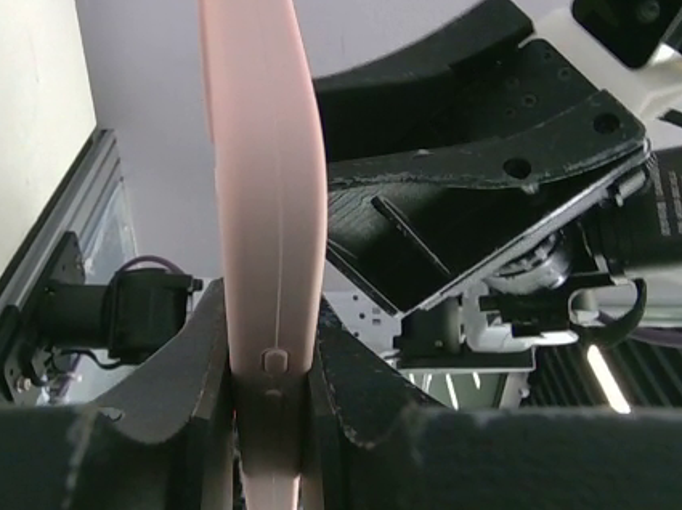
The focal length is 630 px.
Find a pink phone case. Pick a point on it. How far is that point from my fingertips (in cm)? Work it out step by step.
Where the fingertips would meet: pixel (272, 291), depth ≈ 14.9 cm
Pink phone case: pixel (262, 103), depth ≈ 7.6 cm
Forward = object depth - fingertip depth = 7.6 - 14.9 = -7.3 cm
Right of the fingertips ≈ 0.0 cm
Down from the fingertips ≈ -3.1 cm
Distance = sqrt(forward^2 + right^2 + down^2) = sqrt((-7.3)^2 + 0.0^2 + (-3.1)^2) = 7.9 cm
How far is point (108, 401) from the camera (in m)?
0.08
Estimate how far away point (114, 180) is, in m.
0.83
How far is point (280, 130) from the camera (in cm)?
7.4
